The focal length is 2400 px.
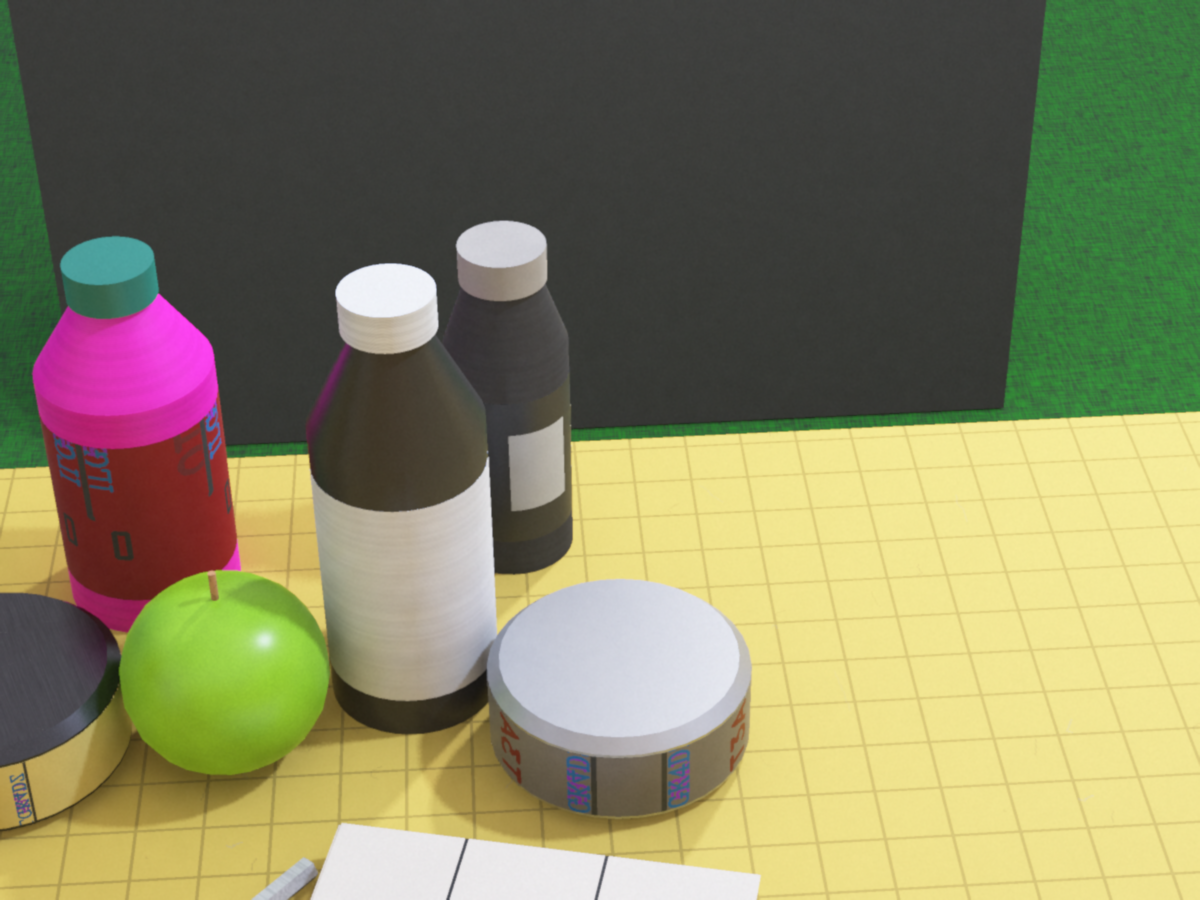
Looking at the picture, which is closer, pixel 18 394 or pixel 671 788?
pixel 671 788

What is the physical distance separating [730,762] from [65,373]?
250 mm

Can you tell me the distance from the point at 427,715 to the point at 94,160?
1.380 meters

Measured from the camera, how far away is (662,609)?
78.6 centimetres

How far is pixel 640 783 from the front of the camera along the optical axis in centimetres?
74.3

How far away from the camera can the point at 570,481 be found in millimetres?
854

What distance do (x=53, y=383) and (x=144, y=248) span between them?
5.3 cm

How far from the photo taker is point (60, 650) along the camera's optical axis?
0.773 m

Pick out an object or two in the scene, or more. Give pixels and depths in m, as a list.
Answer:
- bottle (517, 390): 0.811 m

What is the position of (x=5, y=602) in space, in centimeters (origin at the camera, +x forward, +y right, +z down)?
(79.3, -19.7, 5.0)

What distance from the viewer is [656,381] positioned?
2.243m

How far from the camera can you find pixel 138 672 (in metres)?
0.747

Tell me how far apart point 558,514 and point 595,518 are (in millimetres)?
35

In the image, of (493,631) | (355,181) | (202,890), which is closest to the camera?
(202,890)

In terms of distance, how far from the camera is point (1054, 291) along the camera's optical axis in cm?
246.0

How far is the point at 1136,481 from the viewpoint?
89.7 cm

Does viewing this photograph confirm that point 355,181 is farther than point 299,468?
Yes

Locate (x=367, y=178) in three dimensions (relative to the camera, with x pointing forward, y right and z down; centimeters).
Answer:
(209.7, -20.3, -23.7)
